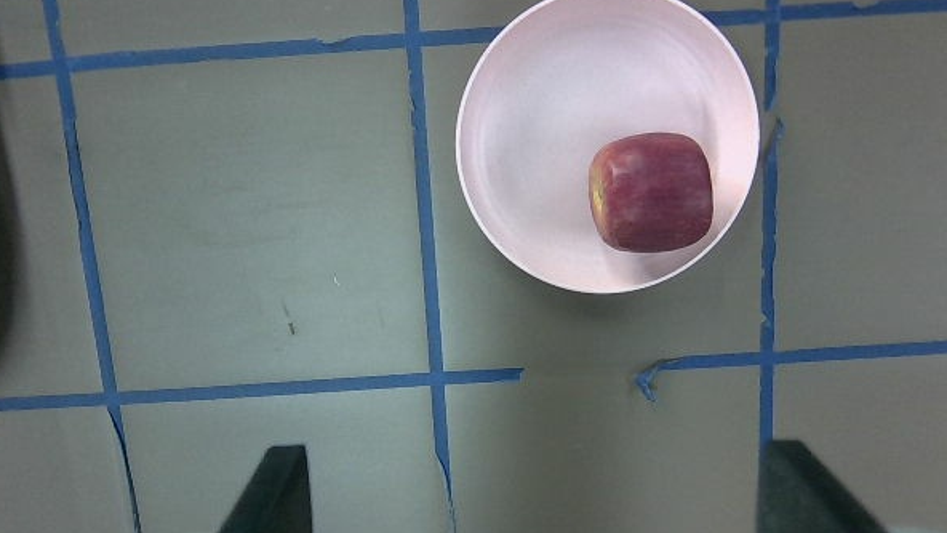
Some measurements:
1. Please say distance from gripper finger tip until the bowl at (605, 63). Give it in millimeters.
389
